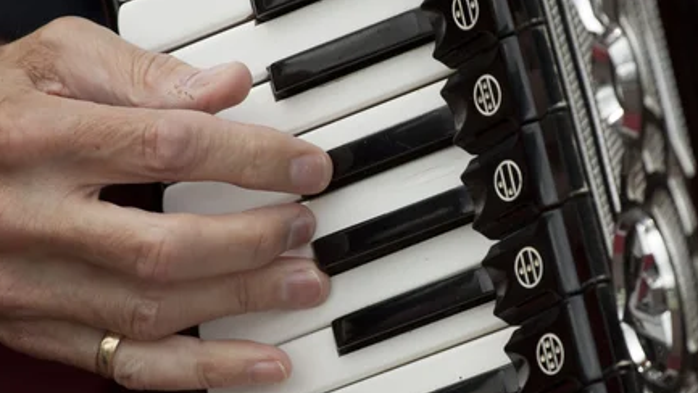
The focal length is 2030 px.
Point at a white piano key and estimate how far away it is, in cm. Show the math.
Pixel: (339, 198)
Edges: (165, 208), (461, 182)
Span in the image = sqrt((461 - 165)^2 + (208 - 182)^2) = 297 px
Physical span: about 11.3 cm
Distance = focal length * physical span / span in the image = 2030 * 11.3 / 297 = 77.2 cm
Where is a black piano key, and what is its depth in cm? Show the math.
Pixel: (350, 53)
Edges: (271, 84), (429, 21)
Span in the image = sqrt((429 - 271)^2 + (84 - 21)^2) = 170 px
Physical span: about 6.5 cm
Distance = focal length * physical span / span in the image = 2030 * 6.5 / 170 = 77.6 cm
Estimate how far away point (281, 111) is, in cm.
78.7
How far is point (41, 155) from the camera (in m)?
0.79
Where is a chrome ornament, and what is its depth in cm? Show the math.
Pixel: (648, 300)
Edges: (632, 211), (664, 387)
Span in the image = sqrt((664 - 632)^2 + (387 - 211)^2) = 179 px
Physical span: about 6.2 cm
Distance = focal length * physical span / span in the image = 2030 * 6.2 / 179 = 70.3 cm
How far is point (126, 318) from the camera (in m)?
0.82
